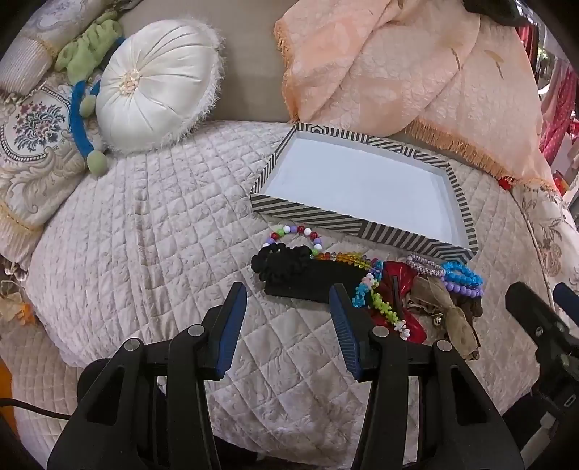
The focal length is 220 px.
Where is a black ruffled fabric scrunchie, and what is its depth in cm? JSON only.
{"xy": [288, 271], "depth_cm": 22.0}
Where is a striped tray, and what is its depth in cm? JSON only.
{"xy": [288, 209], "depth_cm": 28.2}
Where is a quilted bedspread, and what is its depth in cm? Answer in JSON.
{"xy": [149, 243], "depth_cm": 27.4}
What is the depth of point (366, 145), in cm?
39.7
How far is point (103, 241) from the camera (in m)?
0.277
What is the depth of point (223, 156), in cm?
40.5
